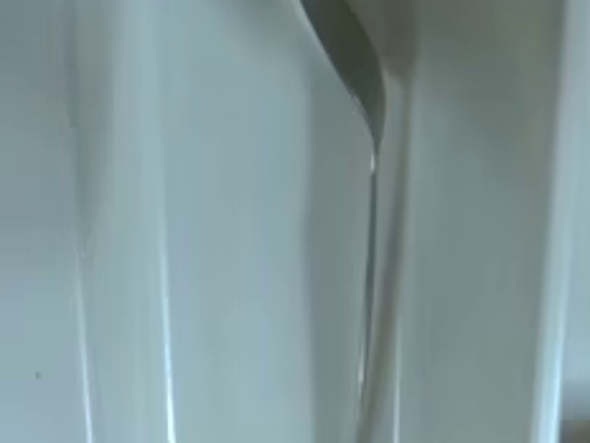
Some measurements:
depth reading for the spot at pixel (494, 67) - 14.1 cm.
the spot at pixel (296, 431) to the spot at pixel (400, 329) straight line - 3.3 cm.
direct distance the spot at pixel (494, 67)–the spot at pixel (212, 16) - 5.5 cm.
